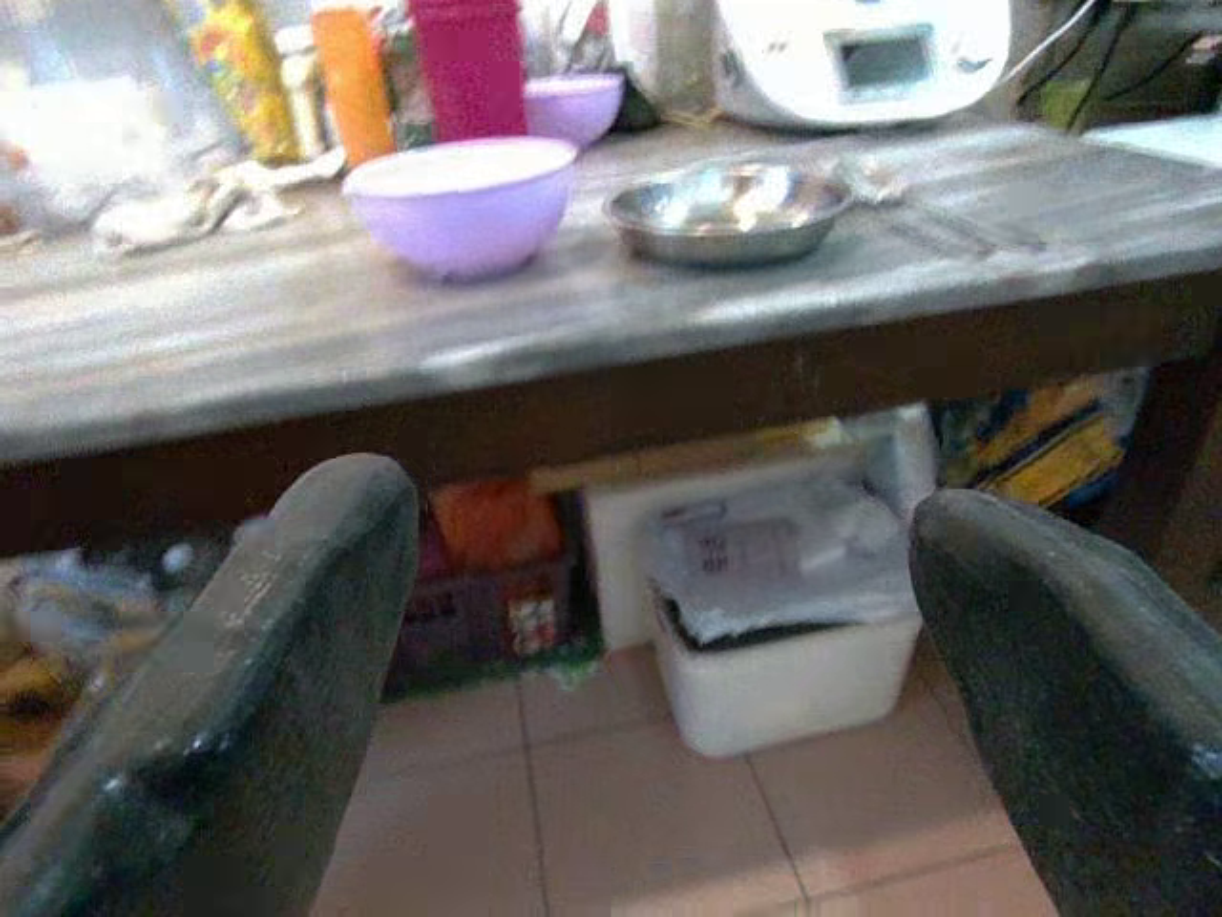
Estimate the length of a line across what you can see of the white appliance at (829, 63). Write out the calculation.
True size ≈ 29.2 cm
Opposite edges: (715, 63), (1005, 63)
Apparent size = 1005 - 715 = 290 px
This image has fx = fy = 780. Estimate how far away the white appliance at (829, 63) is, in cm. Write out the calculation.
Distance = focal length · true size / apparent size = 780 · 29.2 / 290 = 78.5 cm
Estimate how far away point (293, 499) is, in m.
0.082
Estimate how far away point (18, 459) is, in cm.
36.7
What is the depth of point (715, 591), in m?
0.889
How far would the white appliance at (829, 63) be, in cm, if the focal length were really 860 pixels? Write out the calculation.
Distance = focal length · true size / apparent size = 860 · 29.2 / 290 = 86.6 cm
